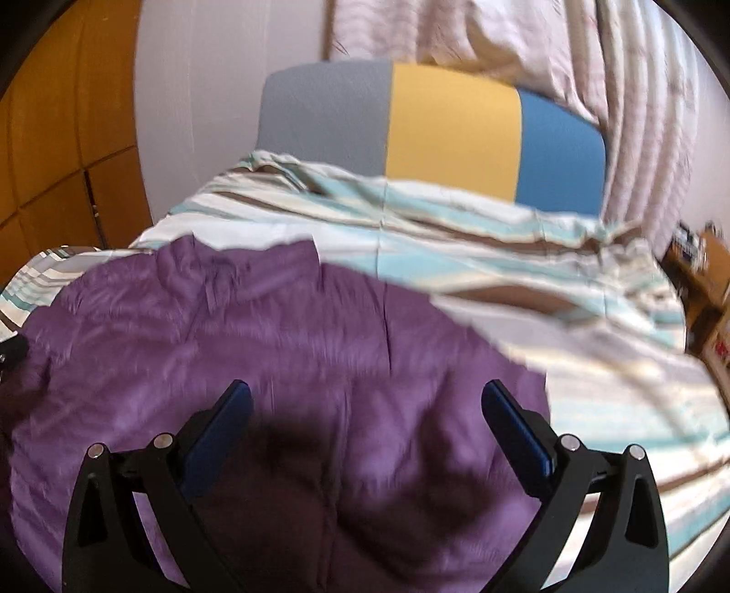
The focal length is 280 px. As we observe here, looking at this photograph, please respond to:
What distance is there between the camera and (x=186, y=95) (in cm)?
76.6

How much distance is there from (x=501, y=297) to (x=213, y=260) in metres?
0.294

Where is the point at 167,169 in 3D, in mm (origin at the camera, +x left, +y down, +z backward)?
(962, -658, -1001)

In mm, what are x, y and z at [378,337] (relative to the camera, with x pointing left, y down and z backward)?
(-9, 22, -190)

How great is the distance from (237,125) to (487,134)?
0.919 meters

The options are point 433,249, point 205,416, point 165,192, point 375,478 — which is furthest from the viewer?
point 165,192

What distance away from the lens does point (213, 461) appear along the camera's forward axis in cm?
6.8

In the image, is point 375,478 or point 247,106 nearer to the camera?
point 375,478

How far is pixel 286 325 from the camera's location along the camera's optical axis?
0.632 feet

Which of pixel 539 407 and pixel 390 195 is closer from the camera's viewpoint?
pixel 539 407

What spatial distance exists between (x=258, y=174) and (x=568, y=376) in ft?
2.232

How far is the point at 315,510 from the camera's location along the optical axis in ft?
0.351

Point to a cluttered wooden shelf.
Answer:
(703,274)

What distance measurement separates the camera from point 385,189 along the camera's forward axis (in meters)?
0.620

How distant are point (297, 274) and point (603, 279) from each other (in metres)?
0.667

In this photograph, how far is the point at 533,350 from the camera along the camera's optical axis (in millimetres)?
215

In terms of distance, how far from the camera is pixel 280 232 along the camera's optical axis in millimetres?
376

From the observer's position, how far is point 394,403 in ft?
0.507
